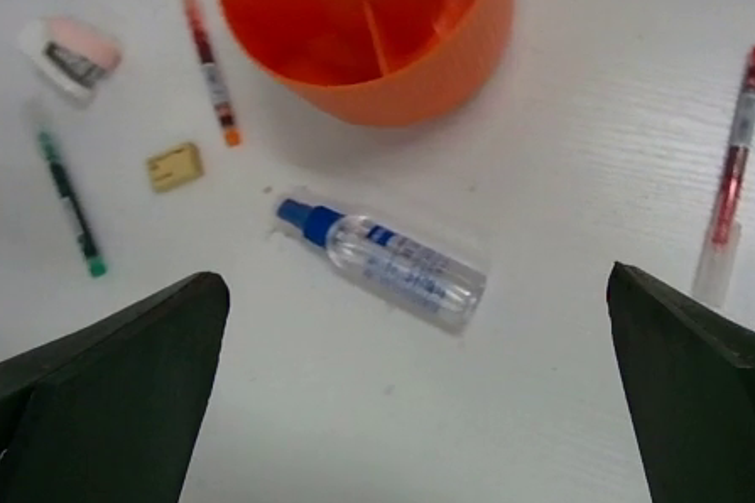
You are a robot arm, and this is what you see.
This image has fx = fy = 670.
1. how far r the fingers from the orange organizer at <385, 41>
21.5 cm.
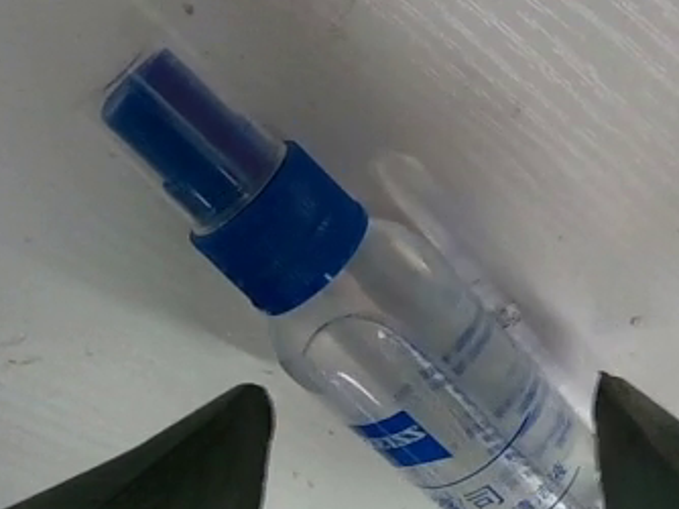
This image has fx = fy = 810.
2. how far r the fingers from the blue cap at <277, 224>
4.7 cm.
